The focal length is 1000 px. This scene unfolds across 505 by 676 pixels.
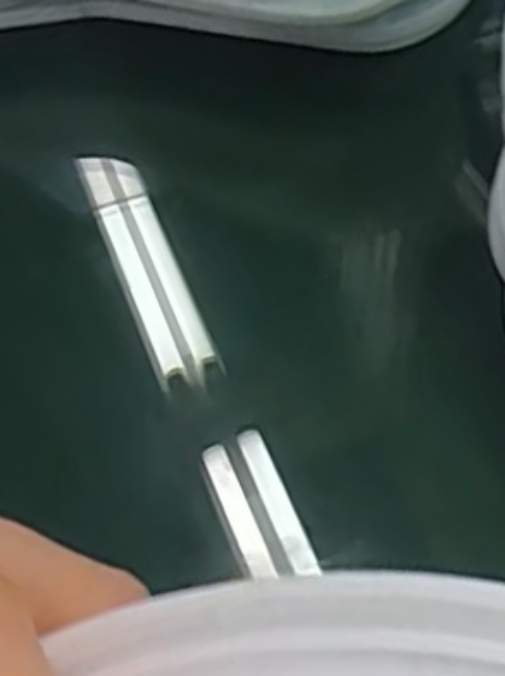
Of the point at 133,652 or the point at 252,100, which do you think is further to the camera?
the point at 252,100

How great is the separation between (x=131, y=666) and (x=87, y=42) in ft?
1.25

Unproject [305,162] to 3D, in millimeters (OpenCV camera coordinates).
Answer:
(26, -87, 488)

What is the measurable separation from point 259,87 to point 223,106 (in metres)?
0.02

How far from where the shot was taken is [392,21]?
0.42 m

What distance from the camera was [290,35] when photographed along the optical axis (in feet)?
1.40

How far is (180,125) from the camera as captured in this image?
477 mm

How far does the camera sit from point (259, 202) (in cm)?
50.7

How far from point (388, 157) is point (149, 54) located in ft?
0.43

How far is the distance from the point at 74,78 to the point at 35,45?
0.02 meters

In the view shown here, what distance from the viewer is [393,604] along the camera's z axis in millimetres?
114

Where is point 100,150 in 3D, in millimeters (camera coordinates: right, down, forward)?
(-78, -97, 516)

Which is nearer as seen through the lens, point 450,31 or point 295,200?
point 450,31

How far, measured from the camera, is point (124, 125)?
1.619 ft

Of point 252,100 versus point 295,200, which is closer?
point 252,100

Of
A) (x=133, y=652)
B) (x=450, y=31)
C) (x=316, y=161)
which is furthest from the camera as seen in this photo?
(x=316, y=161)

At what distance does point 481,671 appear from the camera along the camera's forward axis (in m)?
0.11

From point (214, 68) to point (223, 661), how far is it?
0.37m

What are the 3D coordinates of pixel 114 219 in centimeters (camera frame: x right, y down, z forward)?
(-10.6, -9.3, 78.1)

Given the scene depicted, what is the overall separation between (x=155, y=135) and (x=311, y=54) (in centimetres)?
9.6

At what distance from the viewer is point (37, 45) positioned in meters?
0.46

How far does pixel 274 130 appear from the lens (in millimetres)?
466

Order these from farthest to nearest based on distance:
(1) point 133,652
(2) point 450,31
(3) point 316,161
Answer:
(3) point 316,161
(2) point 450,31
(1) point 133,652
